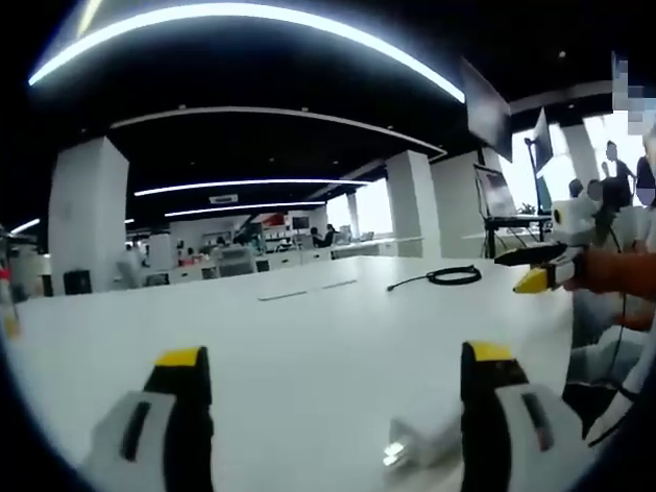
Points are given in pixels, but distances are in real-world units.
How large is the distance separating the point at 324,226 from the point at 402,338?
617.8 centimetres

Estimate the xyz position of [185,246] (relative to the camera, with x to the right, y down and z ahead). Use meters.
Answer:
(-4.217, 0.017, 5.491)

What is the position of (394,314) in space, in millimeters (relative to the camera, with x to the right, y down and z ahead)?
(111, 114, 341)

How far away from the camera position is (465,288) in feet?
1.30

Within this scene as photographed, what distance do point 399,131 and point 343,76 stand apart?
182.1 cm

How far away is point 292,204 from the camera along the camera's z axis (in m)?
6.35

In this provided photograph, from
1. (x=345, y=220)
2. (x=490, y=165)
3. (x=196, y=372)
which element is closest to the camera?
(x=196, y=372)

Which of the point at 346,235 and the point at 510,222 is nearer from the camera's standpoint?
the point at 510,222

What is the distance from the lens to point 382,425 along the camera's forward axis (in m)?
0.12

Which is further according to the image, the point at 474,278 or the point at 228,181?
the point at 228,181

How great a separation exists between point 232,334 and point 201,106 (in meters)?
2.90

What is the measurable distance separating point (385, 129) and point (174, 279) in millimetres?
3856

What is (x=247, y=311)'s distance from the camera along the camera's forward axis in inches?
17.69

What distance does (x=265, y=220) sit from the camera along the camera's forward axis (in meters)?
6.07

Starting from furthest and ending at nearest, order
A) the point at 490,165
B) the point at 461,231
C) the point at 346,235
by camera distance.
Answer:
the point at 346,235, the point at 461,231, the point at 490,165

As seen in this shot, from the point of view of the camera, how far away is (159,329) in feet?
1.05

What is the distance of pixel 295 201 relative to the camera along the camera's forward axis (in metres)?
6.38

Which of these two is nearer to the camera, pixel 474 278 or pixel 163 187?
pixel 474 278

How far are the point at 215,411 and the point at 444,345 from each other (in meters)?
0.25

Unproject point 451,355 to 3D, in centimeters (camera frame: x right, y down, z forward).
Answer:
(13.0, 11.7, 18.5)

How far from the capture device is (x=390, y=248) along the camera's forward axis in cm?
345.5

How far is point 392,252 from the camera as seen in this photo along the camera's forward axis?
346.5 cm

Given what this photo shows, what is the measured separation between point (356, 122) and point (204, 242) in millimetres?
5152
